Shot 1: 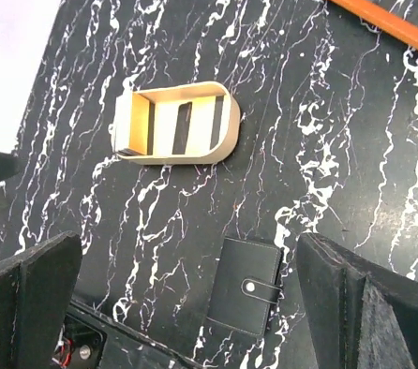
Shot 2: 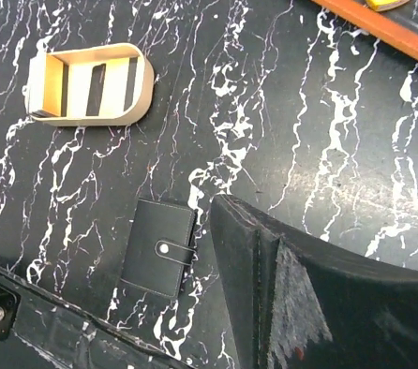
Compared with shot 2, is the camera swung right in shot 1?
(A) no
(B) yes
(A) no
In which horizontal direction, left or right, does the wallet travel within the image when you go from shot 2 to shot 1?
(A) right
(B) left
(A) right
